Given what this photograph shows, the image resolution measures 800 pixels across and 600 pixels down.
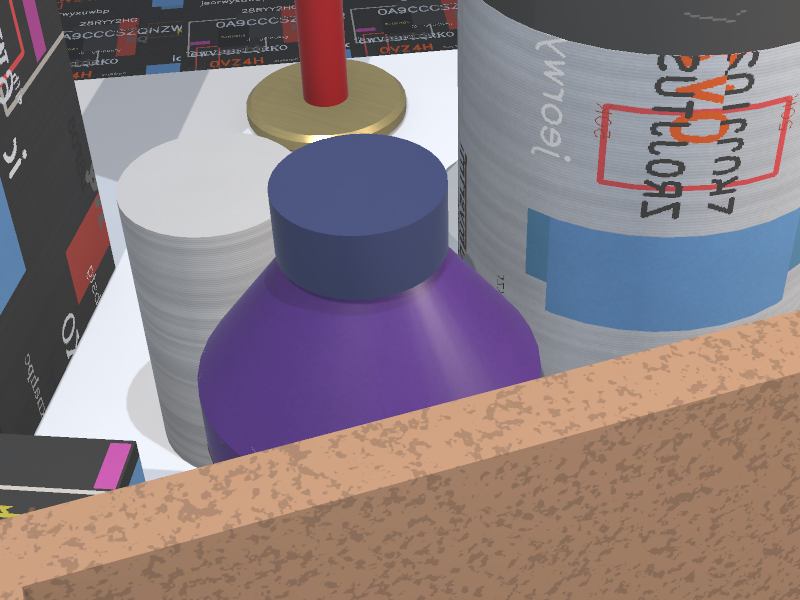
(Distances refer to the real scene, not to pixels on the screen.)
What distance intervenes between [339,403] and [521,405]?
0.123ft

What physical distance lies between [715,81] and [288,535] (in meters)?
0.10

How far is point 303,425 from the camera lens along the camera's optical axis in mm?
213

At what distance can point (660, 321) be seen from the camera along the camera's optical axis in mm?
240

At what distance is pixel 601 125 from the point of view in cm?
21.6

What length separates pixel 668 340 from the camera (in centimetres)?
24.3

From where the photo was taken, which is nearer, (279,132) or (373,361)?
(373,361)

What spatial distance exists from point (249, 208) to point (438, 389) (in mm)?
100

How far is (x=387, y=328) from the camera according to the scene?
211mm

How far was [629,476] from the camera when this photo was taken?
19.2 cm

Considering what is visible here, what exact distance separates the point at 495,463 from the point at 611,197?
0.07 m

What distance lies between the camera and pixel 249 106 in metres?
0.47

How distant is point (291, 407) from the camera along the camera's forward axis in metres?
0.21

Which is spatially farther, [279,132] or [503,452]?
[279,132]

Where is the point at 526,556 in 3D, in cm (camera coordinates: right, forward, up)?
(2.0, 19.6, -4.0)

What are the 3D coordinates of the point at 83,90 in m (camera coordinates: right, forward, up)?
(-0.125, 0.500, 0.083)

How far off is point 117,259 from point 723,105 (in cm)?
25.2

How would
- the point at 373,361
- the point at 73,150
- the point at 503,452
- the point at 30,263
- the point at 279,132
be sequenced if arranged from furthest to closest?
the point at 279,132 → the point at 73,150 → the point at 30,263 → the point at 373,361 → the point at 503,452

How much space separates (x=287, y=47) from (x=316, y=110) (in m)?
1.93

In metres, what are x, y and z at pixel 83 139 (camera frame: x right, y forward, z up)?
(-0.094, 0.376, 0.048)

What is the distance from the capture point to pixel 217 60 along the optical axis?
7.589ft

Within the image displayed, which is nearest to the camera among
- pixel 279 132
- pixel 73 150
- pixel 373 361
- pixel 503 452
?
pixel 503 452

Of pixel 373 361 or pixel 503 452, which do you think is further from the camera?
pixel 373 361
